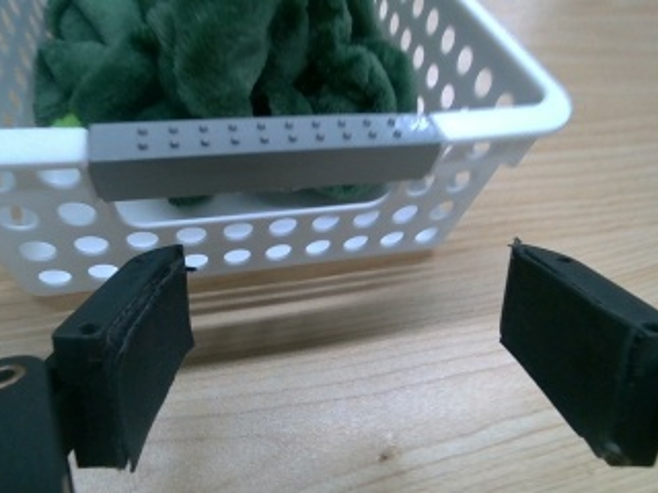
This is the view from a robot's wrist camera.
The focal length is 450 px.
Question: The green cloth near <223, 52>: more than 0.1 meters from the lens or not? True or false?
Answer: True.

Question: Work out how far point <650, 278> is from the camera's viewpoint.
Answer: 0.200 meters.

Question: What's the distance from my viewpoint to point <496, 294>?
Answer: 0.181 meters.

